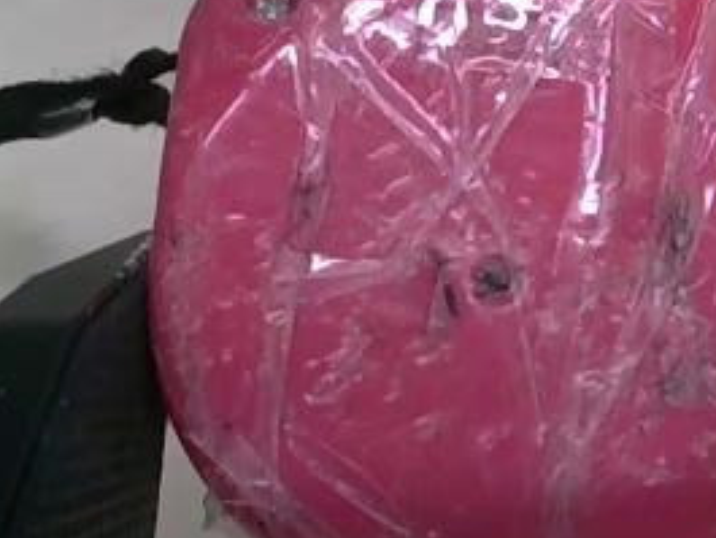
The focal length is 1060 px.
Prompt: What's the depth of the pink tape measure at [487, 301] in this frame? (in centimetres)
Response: 8.5 centimetres

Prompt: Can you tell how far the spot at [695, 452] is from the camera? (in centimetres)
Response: 8.5 centimetres

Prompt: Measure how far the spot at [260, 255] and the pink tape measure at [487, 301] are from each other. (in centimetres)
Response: 1.9 centimetres

